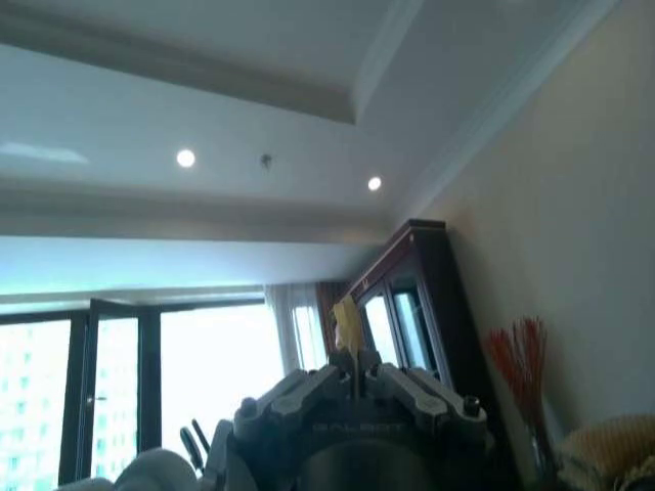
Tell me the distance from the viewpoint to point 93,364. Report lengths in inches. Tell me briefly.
The depth of point 93,364 is 122.8 inches.
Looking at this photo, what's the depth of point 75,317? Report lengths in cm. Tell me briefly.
Point 75,317 sits 323.7 centimeters from the camera.
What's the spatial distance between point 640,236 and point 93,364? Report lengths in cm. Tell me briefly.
Measured point to point, point 640,236 and point 93,364 are 423.8 centimeters apart.
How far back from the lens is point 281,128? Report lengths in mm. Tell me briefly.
From the viewpoint of this photo, point 281,128 is 2394 millimeters away.
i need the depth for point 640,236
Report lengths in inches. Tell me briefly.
The camera is separated from point 640,236 by 71.7 inches.
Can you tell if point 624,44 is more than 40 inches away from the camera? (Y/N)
Y
